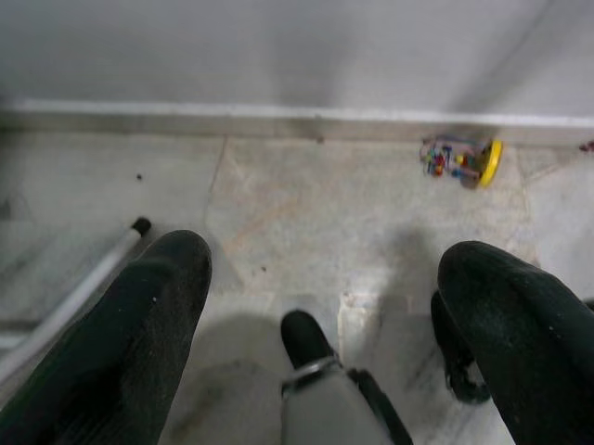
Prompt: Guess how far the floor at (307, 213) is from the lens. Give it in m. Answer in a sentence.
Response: The depth of the floor at (307, 213) is 0.688 m.

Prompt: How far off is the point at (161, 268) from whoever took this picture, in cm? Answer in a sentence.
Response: The estimated depth of the point at (161, 268) from the camera is 7.6 cm.

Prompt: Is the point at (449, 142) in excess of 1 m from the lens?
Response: no

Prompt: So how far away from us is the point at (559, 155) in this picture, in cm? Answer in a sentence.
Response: In this image, the depth of the point at (559, 155) is roughly 72.4 cm.

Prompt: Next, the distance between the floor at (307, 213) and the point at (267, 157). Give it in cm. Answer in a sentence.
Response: The straight-line distance between the floor at (307, 213) and the point at (267, 157) is 13.1 cm.

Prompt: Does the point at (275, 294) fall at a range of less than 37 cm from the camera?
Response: no

